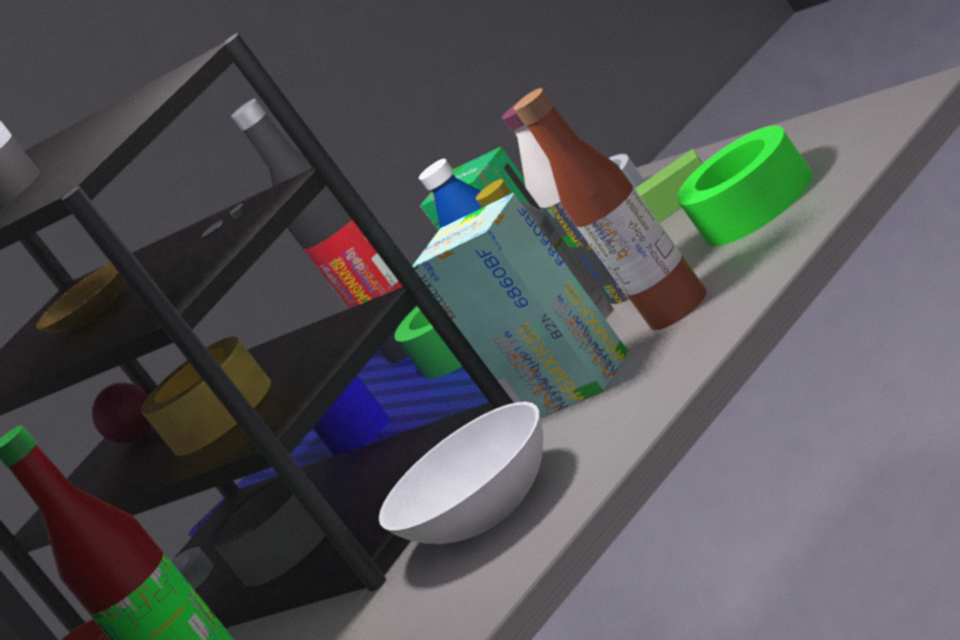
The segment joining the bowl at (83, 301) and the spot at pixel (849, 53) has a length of 3.49 meters.
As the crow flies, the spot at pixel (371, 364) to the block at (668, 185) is 0.41 meters.
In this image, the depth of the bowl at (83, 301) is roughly 2.40 meters.
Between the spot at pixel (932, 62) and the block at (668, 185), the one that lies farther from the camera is the spot at pixel (932, 62).
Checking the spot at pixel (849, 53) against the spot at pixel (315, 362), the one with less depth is the spot at pixel (315, 362).
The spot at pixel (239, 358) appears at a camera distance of 2.32 meters.
